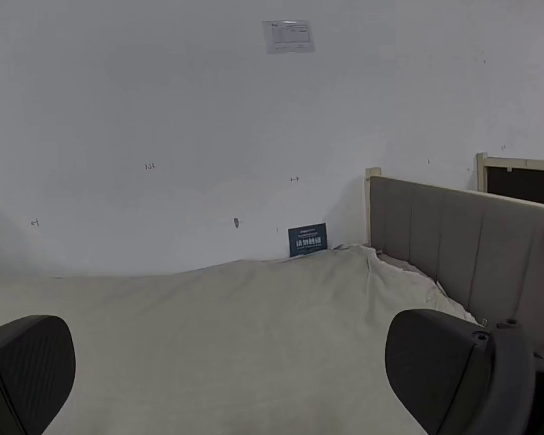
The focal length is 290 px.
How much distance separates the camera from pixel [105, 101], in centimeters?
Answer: 100.4 cm.
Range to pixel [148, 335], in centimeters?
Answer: 70.7 cm.
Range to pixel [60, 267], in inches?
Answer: 43.9 in.
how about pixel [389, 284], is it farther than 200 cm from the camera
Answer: No.
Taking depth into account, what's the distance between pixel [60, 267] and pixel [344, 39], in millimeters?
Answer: 1745 mm.
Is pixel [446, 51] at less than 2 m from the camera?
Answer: Yes.
